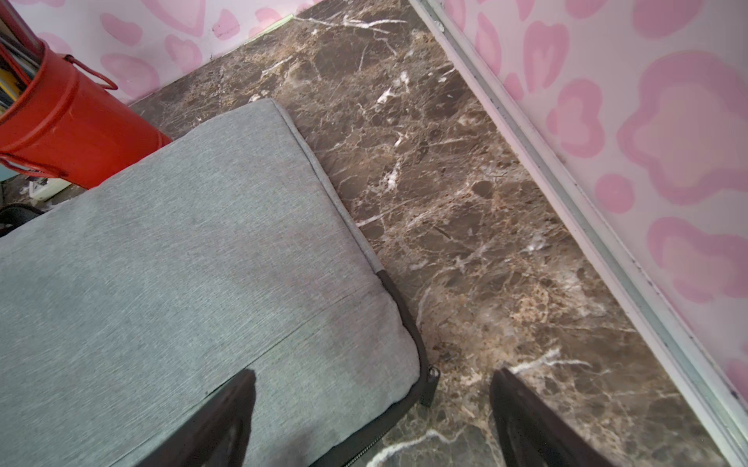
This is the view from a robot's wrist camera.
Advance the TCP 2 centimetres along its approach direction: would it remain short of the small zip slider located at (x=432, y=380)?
yes
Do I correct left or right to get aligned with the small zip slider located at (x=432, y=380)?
right
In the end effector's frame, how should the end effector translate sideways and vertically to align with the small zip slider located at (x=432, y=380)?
4.2 centimetres right, 8.1 centimetres down
